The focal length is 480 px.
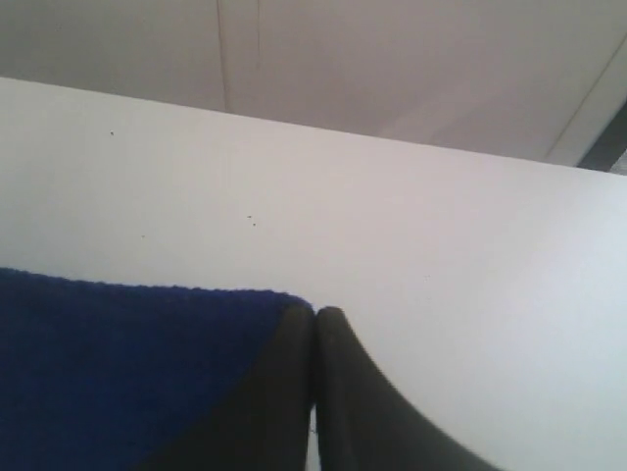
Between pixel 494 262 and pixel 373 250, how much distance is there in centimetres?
7.2

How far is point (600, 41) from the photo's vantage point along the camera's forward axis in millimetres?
696

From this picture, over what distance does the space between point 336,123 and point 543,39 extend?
32.8cm

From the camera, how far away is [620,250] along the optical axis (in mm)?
301

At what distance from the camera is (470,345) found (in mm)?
254

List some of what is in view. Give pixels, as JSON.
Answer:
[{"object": "blue towel", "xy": [119, 363]}]

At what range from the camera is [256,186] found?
1.010ft

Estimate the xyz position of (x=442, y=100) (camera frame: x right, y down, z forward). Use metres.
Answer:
(0.208, -0.182, 0.775)

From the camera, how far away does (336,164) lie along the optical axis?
326 mm

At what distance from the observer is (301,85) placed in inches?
30.45

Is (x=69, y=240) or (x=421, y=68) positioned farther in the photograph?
(x=421, y=68)

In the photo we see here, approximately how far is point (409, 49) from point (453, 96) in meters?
0.114

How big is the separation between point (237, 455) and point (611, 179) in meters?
0.358

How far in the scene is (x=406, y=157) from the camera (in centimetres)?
33.6

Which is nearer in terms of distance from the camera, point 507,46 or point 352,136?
point 352,136

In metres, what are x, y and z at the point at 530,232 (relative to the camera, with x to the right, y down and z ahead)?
(0.136, 0.011, 0.304)

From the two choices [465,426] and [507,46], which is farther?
[507,46]

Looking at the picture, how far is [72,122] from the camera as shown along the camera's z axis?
0.329 metres
